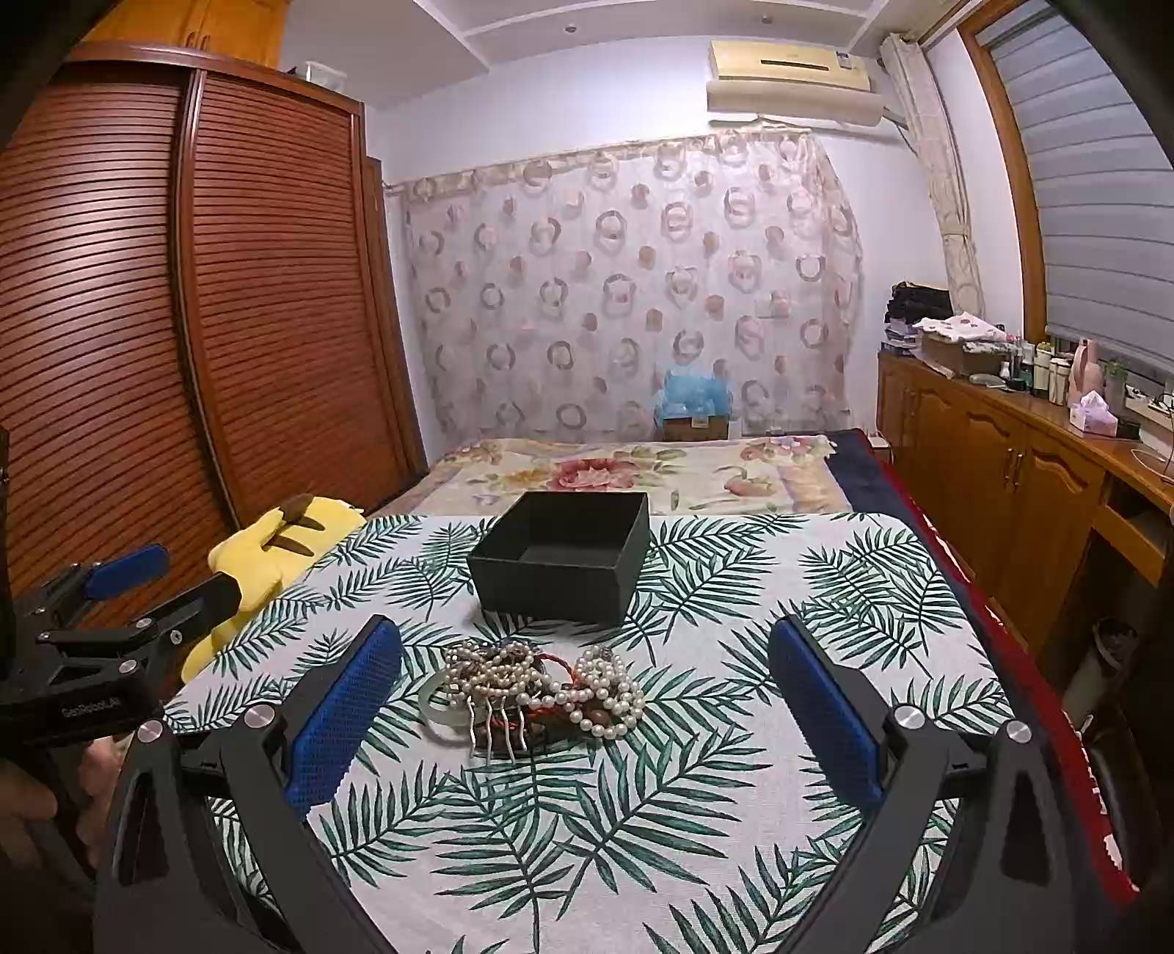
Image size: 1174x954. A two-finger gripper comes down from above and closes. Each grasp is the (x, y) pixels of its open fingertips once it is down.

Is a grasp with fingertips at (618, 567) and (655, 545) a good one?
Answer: No

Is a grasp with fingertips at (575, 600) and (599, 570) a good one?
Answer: No

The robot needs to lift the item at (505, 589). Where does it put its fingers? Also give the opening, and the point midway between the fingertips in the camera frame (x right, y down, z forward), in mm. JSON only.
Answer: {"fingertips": [[612, 555], [662, 556]], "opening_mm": 44, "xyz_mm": [45, 53, 389]}

